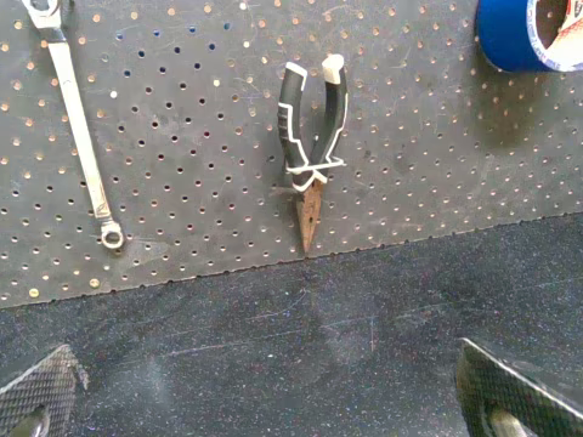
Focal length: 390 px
- How much more distant than pixel (x=105, y=362) is pixel (x=530, y=141), in cm? No need to be exact. Write numbers in words.
- Twelve centimetres.
- how far away is pixel (x=293, y=158) from the camera in this shot
Give it in cm. No need to be exact. Write numbers in words.
- Thirty centimetres.
- For pixel (x=456, y=230) and pixel (x=258, y=295), how much farther from the camera is the first, in cm? No need to be exact. Write numbers in words.
- Eight centimetres.
